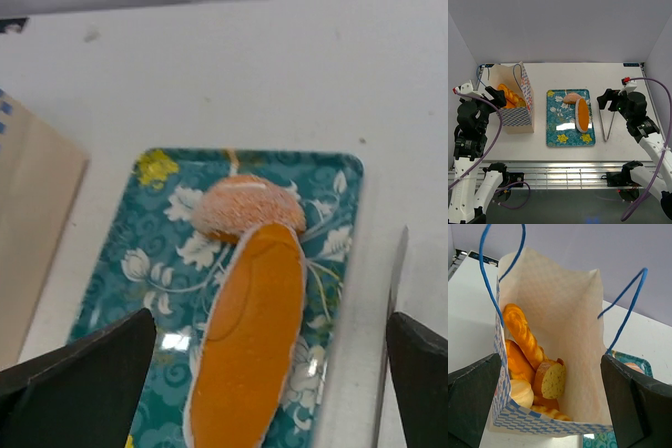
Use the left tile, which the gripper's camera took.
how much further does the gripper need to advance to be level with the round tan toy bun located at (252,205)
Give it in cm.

21.0 centimeters

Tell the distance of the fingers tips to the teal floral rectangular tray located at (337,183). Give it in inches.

12.1 inches

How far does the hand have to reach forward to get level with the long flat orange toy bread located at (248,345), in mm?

90 millimeters

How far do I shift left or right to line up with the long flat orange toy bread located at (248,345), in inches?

1.0 inches left

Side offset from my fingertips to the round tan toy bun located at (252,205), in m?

0.027 meters left

